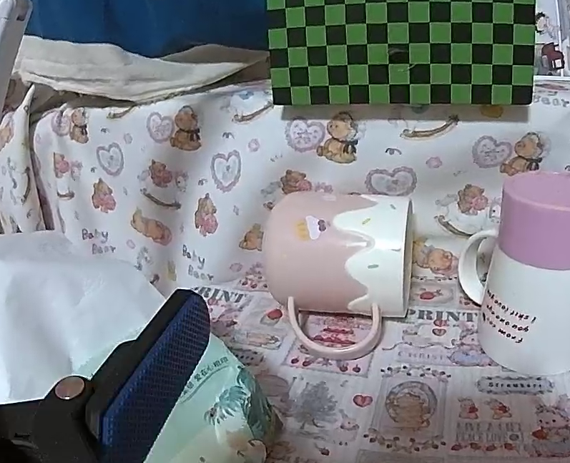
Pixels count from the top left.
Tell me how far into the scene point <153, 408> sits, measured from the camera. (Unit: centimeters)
8.9 cm
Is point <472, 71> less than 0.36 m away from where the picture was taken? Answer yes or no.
yes
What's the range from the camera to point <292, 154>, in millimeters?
317 mm
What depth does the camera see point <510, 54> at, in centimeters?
22.9 cm
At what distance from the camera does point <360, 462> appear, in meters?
0.195 m
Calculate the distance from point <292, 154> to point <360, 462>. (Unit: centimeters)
21.2 cm
